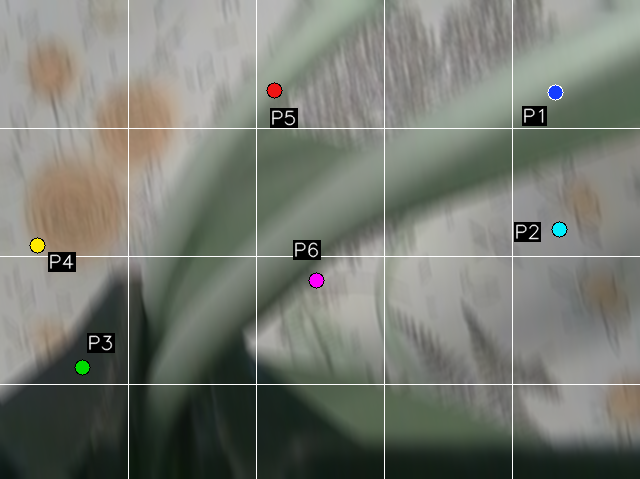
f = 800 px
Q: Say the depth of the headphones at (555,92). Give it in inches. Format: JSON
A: {"result_in": 3.1}
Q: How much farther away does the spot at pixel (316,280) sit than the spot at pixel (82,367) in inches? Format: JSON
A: {"result_in": 8.4}
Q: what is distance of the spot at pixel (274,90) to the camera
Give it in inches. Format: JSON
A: {"result_in": 4.1}
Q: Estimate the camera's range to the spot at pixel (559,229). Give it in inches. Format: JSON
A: {"result_in": 12.4}
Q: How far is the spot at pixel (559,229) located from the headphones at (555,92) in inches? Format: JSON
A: {"result_in": 9.6}
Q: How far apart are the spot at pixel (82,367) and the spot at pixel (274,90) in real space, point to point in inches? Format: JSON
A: {"result_in": 1.7}
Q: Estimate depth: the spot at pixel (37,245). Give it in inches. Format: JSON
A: {"result_in": 11.8}
